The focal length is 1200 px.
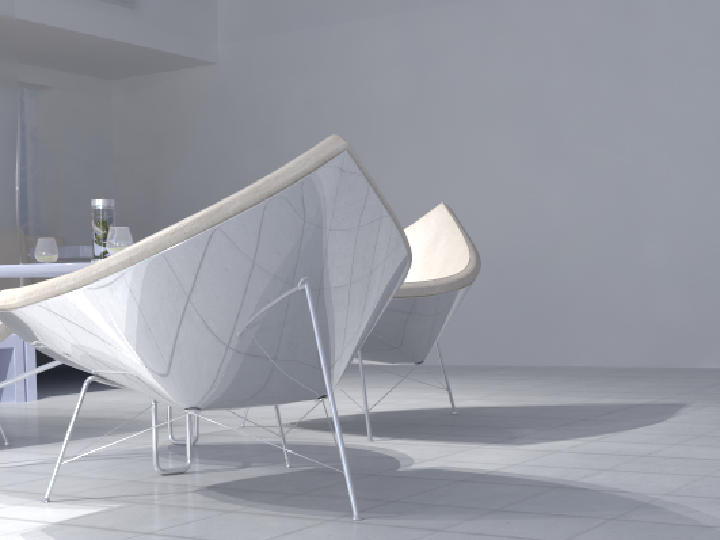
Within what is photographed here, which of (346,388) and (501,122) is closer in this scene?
(346,388)

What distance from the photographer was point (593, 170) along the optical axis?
6653mm

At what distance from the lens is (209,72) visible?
8.23 meters

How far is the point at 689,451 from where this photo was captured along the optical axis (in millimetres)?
3145

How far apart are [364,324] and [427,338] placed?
3.79ft

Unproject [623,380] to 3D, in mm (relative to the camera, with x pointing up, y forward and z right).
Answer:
(-521, 5594, 1241)

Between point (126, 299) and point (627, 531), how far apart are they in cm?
105

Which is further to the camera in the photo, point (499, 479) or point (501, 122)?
point (501, 122)

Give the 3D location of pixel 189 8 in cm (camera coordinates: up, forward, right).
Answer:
(169, 795, -110)

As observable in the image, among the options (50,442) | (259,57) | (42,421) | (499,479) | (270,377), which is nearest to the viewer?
(270,377)

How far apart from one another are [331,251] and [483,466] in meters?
0.84

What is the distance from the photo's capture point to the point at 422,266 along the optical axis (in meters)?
4.18

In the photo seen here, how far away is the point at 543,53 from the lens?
6.83 m

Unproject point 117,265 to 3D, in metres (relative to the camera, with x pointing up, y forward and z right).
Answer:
(0.01, 2.32, -0.46)

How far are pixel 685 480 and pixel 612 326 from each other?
398 centimetres

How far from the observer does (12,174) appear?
548 cm

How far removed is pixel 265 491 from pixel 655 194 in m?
4.24

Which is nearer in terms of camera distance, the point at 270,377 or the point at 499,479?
the point at 270,377

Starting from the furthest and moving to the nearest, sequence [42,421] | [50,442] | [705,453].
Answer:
[42,421], [50,442], [705,453]

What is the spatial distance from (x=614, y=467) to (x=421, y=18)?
482cm

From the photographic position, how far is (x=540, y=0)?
6840 mm

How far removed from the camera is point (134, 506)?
8.50 ft

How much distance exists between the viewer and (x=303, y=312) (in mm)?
2508
